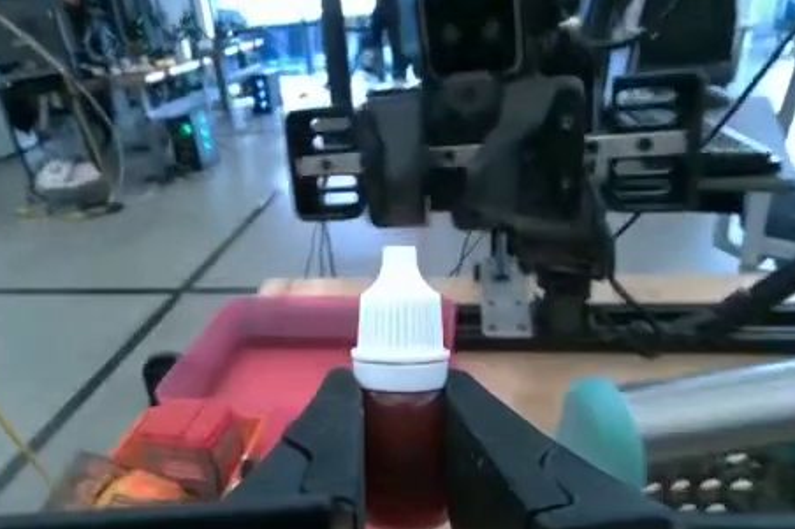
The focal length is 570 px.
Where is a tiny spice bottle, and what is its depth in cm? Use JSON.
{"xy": [401, 355], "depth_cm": 9.6}
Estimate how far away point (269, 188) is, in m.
4.130
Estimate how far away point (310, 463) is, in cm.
7.0
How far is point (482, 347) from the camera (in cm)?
61.4
